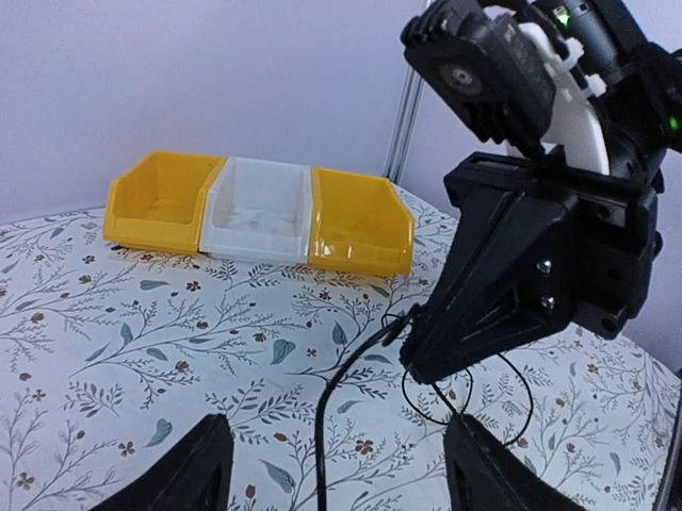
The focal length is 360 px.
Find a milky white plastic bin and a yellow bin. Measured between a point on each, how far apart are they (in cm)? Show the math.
Milky white plastic bin: pixel (259, 204), depth ≈ 53.4 cm
Yellow bin: pixel (157, 201), depth ≈ 49.9 cm
Offset across the image ≈ 15.5 cm
Depth offset = 53.4 - 49.9 = 3.5 cm
Distance = √(offset across the image² + depth offset²) = √(15.5² + 3.5²) = 15.9 cm
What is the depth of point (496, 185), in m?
0.142
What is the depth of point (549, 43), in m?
0.090
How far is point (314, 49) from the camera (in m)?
0.576
